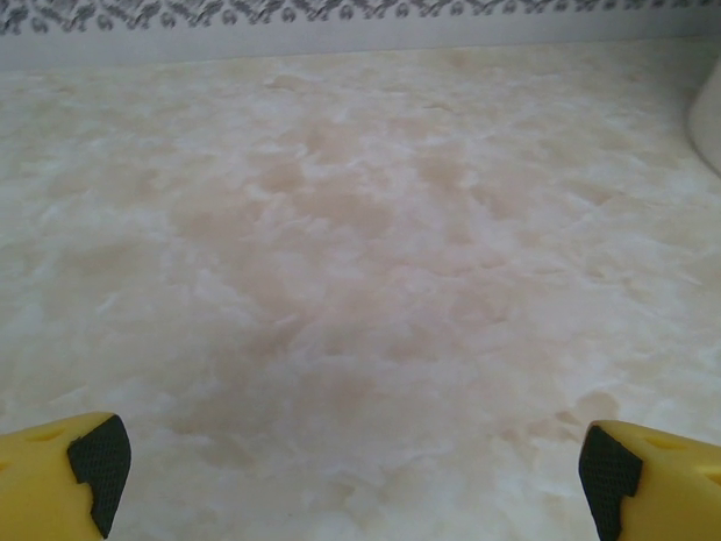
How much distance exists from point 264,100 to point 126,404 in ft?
1.008

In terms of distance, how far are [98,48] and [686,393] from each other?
1.897 ft

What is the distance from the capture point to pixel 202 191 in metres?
0.362

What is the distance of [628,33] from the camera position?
54.4cm

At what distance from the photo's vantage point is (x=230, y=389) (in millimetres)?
263

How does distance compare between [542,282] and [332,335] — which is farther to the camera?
[542,282]

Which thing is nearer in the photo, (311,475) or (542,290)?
(311,475)

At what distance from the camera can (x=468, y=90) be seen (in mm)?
467

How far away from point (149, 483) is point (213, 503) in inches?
1.40

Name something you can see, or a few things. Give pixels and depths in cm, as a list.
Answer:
- bin [716, 118]: 39.7 cm

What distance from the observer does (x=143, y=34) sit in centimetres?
45.2

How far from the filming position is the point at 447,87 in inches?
18.45

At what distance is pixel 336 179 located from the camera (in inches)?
14.83

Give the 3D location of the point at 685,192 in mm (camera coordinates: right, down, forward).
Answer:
(273, -65, 387)

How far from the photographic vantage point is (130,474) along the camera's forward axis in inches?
9.13

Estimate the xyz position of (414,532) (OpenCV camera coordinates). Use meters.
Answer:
(0.027, 0.128, 0.223)

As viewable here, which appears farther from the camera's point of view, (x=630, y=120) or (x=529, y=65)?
(x=529, y=65)

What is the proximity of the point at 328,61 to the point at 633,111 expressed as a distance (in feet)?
1.033
